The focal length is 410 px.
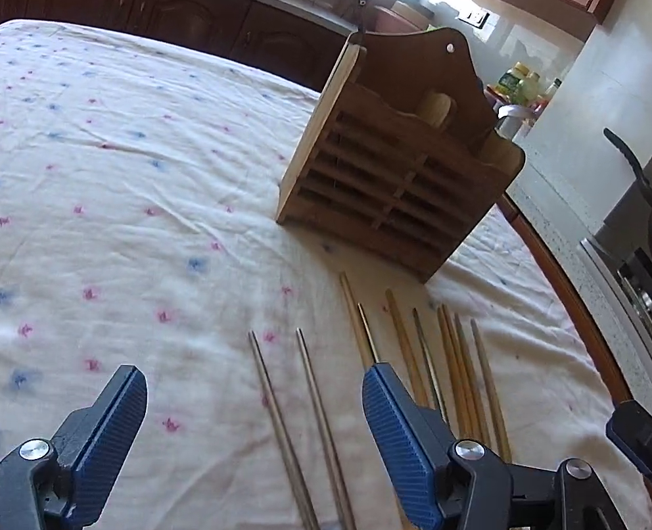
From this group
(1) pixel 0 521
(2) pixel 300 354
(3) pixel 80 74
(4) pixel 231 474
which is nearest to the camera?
(1) pixel 0 521

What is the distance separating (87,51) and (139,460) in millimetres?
444

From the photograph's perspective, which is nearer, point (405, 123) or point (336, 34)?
point (405, 123)

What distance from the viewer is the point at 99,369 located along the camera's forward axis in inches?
5.97

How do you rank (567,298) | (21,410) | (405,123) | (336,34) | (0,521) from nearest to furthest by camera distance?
1. (0,521)
2. (21,410)
3. (405,123)
4. (567,298)
5. (336,34)

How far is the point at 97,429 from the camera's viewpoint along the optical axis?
0.245 ft

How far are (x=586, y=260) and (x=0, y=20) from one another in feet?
5.364

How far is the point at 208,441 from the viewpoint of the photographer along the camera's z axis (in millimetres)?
157

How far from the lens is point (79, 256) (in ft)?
0.607

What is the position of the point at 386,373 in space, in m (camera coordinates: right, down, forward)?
(0.018, 0.030, 0.111)

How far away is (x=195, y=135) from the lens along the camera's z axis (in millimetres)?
327

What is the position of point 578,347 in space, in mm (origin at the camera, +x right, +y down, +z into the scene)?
(328, 101, 440)

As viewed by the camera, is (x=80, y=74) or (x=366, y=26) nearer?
(x=80, y=74)

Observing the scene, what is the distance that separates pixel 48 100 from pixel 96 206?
15.0 cm

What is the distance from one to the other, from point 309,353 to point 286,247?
0.279ft

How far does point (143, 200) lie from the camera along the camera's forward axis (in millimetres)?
238

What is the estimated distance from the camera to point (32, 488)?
0.052 m

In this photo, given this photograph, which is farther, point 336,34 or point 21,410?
point 336,34

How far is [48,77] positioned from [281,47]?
1.070 meters

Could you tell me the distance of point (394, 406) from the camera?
0.320 feet

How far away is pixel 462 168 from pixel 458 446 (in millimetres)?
230

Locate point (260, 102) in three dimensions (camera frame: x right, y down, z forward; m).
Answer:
(-0.072, -0.192, 0.449)

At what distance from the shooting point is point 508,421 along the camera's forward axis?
0.896 ft
